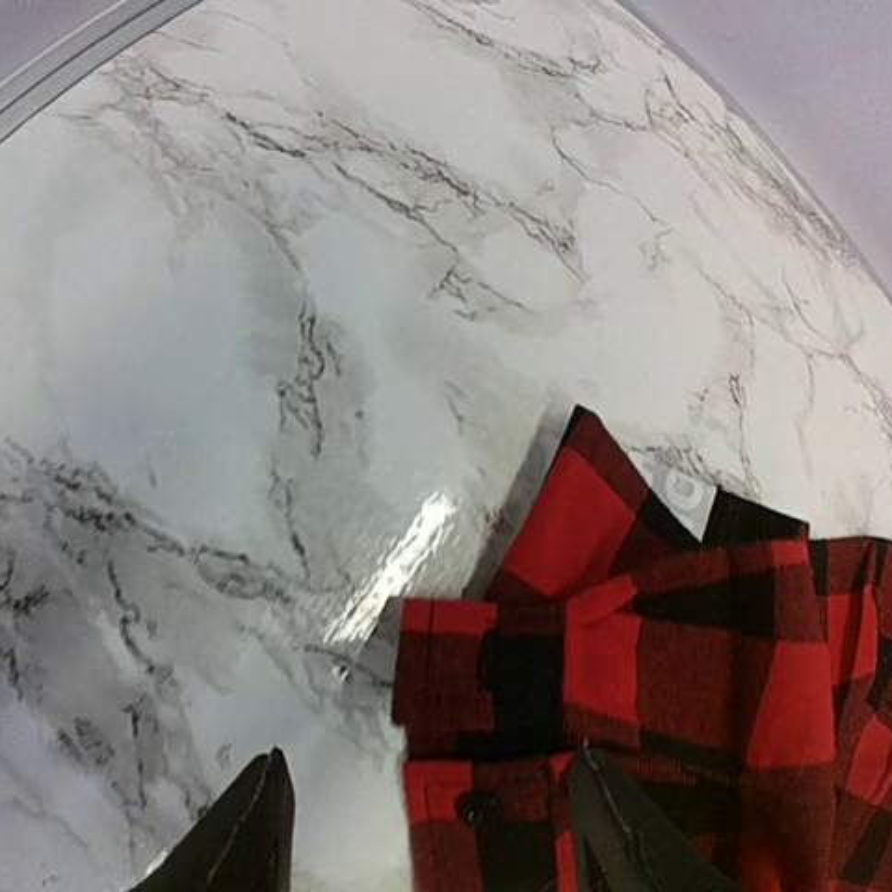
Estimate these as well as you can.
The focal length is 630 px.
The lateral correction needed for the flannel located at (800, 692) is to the right.
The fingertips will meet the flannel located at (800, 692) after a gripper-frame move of 9.2 cm to the right, 2.0 cm down and 3.2 cm forward.
